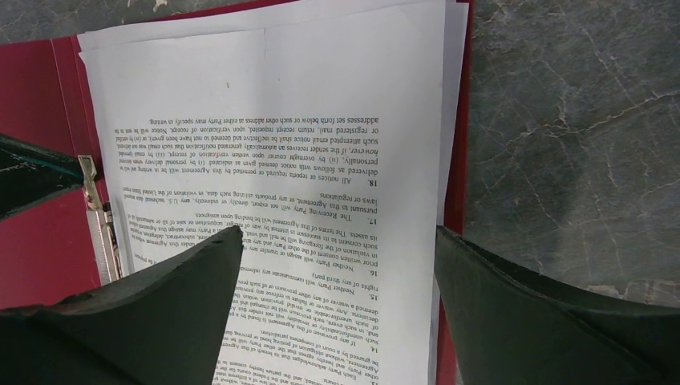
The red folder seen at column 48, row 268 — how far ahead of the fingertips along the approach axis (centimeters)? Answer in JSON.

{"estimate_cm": 4.9}

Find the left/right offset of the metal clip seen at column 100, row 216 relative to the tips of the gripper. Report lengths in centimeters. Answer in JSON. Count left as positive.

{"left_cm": 15.7}

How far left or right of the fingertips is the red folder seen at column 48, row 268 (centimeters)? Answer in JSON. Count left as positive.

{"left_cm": 23.6}

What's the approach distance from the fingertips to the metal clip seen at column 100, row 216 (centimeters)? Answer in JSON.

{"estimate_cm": 5.1}

